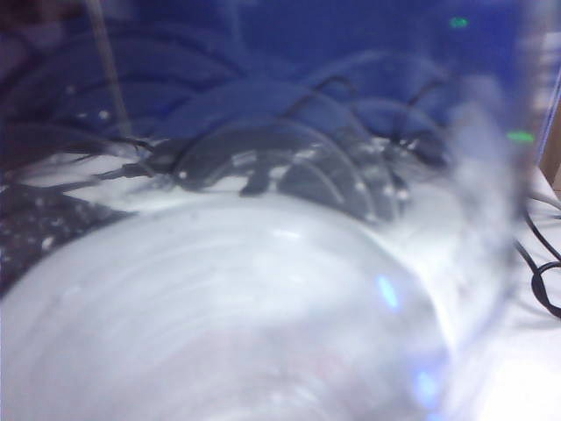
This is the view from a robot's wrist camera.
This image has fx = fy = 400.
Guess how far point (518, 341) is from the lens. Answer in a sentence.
That's 0.258 meters.
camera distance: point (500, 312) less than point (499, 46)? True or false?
true
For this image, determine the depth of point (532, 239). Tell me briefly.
Around 0.339 meters.
